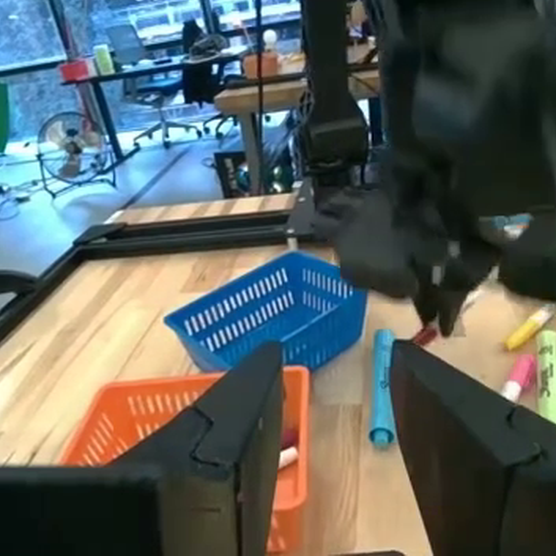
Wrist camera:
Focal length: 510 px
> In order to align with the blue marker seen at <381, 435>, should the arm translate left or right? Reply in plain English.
Easy: right.
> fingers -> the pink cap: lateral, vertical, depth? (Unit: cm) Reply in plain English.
Move the gripper 16 centimetres right, 14 centimetres down and 24 centimetres forward.
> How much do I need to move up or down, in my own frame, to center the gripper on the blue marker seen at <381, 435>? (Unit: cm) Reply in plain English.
Looks like 17 centimetres down.
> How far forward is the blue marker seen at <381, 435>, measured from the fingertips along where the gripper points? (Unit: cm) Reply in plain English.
20 centimetres along the approach axis.
